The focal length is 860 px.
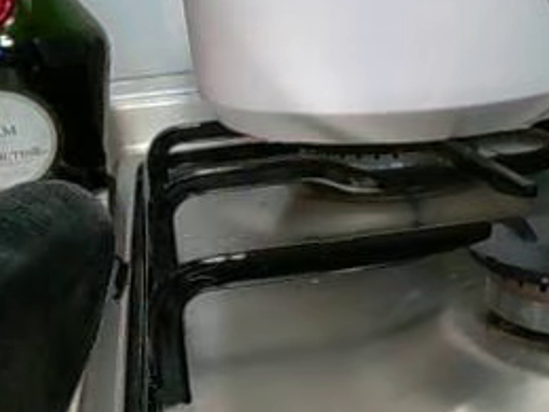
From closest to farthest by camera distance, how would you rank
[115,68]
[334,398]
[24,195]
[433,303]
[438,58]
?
[24,195]
[334,398]
[433,303]
[438,58]
[115,68]

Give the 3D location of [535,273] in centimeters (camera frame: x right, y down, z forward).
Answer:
(7.2, 1.9, 23.5)

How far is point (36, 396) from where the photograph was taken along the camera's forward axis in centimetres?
8.1

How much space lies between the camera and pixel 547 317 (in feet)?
0.771

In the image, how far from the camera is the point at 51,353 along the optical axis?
84 millimetres

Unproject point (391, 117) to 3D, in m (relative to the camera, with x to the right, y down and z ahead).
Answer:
(0.044, -0.033, 0.318)

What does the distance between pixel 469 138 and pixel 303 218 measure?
0.291 feet

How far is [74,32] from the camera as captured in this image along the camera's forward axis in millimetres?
446

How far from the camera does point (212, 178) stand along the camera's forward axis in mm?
413

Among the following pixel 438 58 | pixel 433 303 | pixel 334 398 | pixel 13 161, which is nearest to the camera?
pixel 334 398

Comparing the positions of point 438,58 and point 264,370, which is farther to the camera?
point 438,58

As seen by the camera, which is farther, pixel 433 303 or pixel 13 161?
pixel 13 161

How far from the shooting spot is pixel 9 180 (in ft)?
1.453

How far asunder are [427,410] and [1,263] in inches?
6.21

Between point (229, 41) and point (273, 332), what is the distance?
5.36 inches

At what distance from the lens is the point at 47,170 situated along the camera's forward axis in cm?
44.5

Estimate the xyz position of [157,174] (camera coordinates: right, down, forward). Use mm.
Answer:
(-55, -15, 410)

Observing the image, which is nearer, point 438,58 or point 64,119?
point 438,58

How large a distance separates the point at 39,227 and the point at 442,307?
0.641 ft

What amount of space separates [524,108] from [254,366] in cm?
15.6

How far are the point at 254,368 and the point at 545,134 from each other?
180mm

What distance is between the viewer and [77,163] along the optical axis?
17.93 inches

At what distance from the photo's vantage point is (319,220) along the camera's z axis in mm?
380
